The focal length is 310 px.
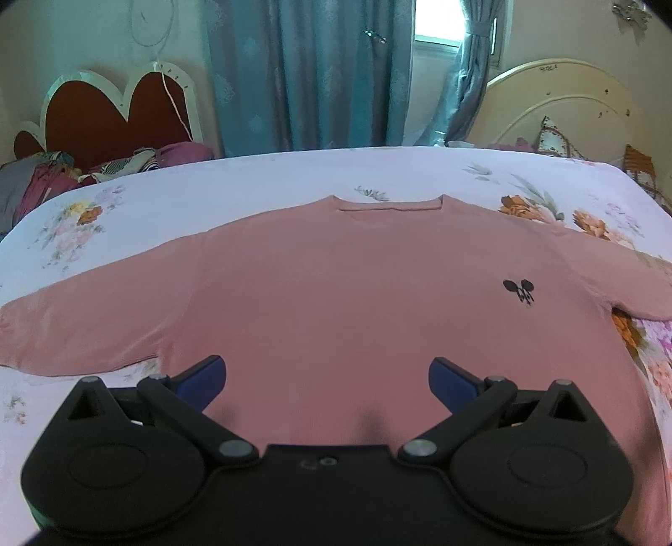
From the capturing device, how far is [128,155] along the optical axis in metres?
1.29

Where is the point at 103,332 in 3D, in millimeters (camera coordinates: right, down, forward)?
(-261, 54, 290)

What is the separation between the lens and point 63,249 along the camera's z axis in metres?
0.42

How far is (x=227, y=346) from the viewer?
28.6 cm

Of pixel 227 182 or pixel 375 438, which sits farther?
pixel 227 182

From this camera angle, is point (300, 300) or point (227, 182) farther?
point (227, 182)

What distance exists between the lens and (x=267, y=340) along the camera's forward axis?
290 millimetres

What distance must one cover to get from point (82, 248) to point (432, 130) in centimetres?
140.9

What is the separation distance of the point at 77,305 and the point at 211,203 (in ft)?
0.89

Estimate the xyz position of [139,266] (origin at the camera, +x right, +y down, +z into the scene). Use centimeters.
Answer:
(-26.3, -2.7, 37.5)

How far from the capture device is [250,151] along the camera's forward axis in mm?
1338

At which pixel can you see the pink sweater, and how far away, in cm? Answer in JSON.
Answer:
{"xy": [336, 273], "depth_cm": 34.6}

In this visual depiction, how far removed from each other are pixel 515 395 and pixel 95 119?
188.4 centimetres

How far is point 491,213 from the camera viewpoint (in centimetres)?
42.8

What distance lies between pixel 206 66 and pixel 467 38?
1173 mm

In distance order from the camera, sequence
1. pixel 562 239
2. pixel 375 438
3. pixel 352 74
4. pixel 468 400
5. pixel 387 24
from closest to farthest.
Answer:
pixel 468 400, pixel 375 438, pixel 562 239, pixel 387 24, pixel 352 74

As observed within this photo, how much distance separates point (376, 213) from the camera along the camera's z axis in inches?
16.88

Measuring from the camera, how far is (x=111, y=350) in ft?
0.89
